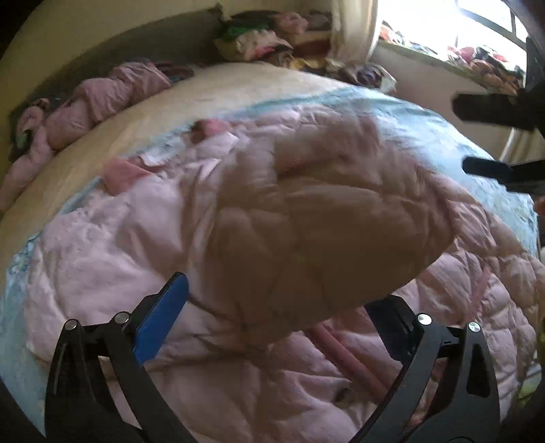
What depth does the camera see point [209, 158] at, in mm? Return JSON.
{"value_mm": 222}
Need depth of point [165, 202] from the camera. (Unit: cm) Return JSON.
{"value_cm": 17.7}
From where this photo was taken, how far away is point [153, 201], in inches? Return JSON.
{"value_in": 7.1}
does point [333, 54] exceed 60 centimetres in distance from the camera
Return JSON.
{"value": true}
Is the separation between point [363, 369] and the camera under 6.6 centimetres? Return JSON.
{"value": false}
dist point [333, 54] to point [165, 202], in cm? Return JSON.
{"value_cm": 181.3}
